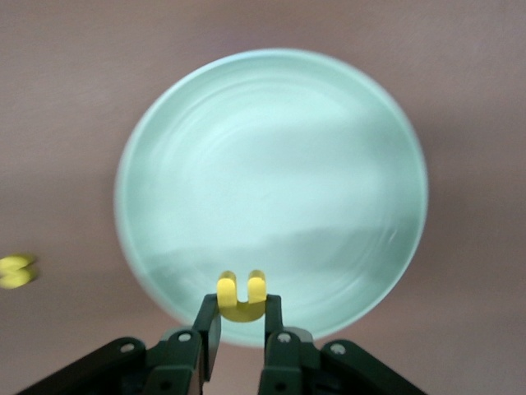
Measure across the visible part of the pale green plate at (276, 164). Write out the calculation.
Physical span ≈ 19.8 cm
Edges: (118, 171), (426, 207)
Span in pixels = √((426 - 118)² + (207 - 171)²) = 310 px
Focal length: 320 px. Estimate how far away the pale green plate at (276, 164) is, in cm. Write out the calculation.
Depth = focal length × physical span / span in pixels = 320 × 19.8 / 310 = 20.4 cm
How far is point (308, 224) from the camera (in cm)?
23.0
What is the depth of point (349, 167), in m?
0.219
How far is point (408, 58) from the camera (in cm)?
20.7
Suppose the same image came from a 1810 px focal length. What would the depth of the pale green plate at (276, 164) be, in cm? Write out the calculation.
Depth = focal length × physical span / span in pixels = 1810 × 19.8 / 310 = 115.6 cm
